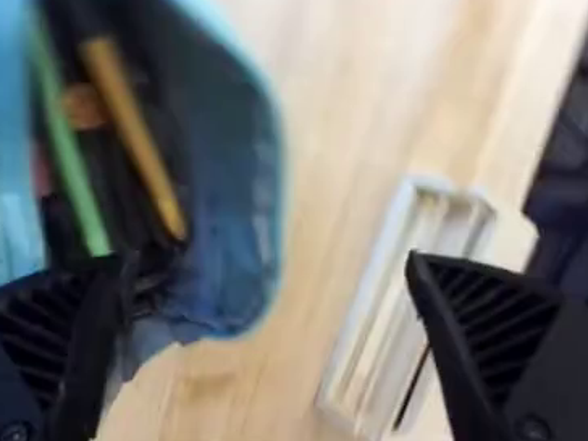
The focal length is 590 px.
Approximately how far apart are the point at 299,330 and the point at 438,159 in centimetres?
16.9

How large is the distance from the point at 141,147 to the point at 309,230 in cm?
15.6

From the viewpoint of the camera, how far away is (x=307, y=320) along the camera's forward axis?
39.7cm

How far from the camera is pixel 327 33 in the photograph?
1.161 ft

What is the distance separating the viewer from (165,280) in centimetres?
28.8

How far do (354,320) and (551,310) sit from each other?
0.926ft

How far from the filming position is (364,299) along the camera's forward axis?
0.424 m

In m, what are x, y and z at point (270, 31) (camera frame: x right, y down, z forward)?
(-0.013, -0.104, 0.328)

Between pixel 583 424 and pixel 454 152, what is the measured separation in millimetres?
368

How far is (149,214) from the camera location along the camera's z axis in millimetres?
268

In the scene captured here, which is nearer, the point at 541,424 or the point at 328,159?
the point at 541,424

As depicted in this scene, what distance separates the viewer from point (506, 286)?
0.157 metres

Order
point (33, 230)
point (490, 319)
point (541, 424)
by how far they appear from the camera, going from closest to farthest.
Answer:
point (541, 424), point (490, 319), point (33, 230)

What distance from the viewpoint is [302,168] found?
1.202ft

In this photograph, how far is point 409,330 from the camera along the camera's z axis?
0.418 meters

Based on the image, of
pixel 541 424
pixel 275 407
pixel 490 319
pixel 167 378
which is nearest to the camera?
pixel 541 424

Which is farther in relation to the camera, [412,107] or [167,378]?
[412,107]

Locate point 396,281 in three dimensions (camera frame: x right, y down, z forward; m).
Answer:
(0.073, 0.044, 0.429)

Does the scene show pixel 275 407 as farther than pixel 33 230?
Yes

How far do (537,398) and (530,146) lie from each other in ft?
1.495

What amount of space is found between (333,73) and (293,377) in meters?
0.201

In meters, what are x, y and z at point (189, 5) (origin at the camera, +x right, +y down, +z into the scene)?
(-0.032, -0.067, 0.184)

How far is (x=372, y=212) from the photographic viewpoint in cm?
41.6
